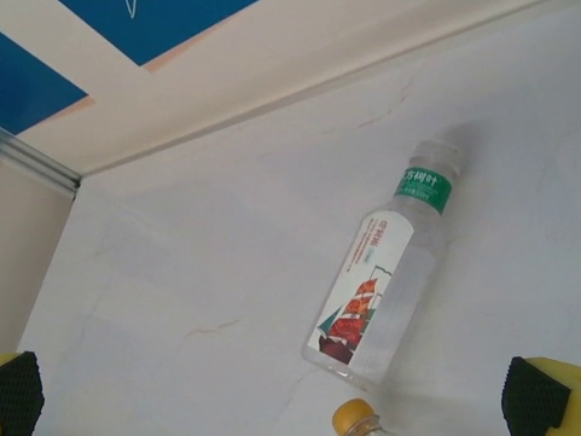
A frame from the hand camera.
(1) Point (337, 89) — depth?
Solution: About 0.56 metres.
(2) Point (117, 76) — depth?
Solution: About 0.65 metres.
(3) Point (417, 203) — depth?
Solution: About 0.37 metres.
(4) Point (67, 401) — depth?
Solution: About 0.60 metres.
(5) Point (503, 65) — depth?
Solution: About 0.44 metres.
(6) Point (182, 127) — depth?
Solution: About 0.73 metres.
